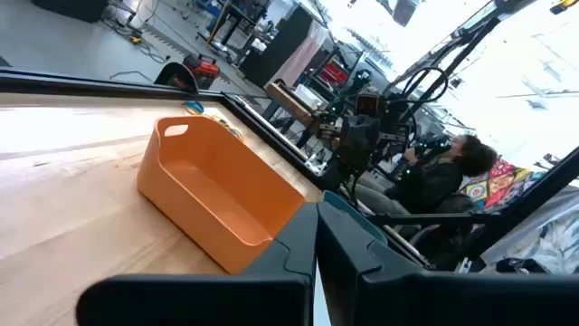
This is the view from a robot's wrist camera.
Q1. I want to know the distance between the gripper fingertips and the orange basket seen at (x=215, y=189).
(A) 13.5 inches (B) 20.2 inches
A1. A

